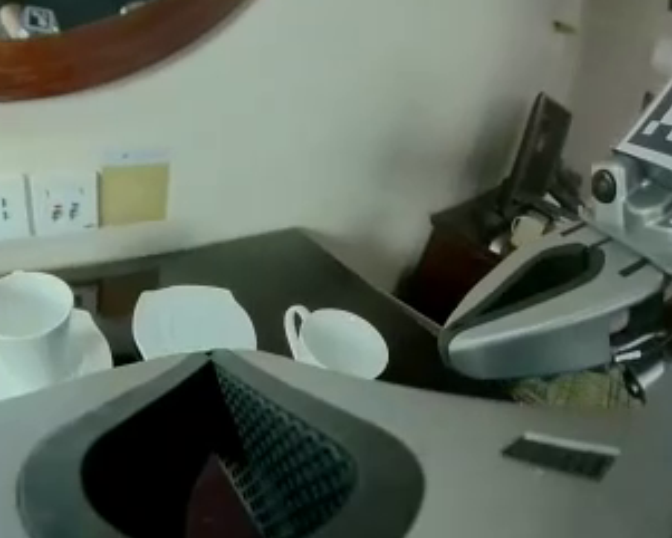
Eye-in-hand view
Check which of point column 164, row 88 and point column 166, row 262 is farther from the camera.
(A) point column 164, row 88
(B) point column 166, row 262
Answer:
(B) point column 166, row 262
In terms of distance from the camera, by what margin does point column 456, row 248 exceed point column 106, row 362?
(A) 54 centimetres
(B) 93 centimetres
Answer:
(B) 93 centimetres
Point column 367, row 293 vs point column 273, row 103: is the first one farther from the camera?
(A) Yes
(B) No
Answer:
(A) Yes
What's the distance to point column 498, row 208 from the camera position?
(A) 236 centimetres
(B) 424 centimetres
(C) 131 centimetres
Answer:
(C) 131 centimetres
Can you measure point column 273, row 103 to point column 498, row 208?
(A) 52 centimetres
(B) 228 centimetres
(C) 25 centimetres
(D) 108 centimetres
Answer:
(D) 108 centimetres
